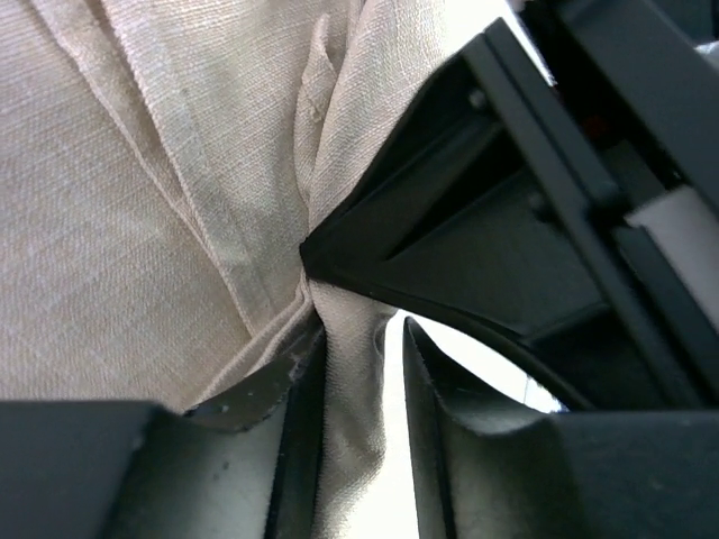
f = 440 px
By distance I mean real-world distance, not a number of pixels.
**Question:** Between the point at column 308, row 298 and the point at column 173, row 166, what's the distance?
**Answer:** 5.5 centimeters

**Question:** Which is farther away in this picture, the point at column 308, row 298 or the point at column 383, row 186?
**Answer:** the point at column 308, row 298

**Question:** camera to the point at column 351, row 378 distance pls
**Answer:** 14.0 centimeters

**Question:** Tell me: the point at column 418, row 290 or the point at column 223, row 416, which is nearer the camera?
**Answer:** the point at column 223, row 416

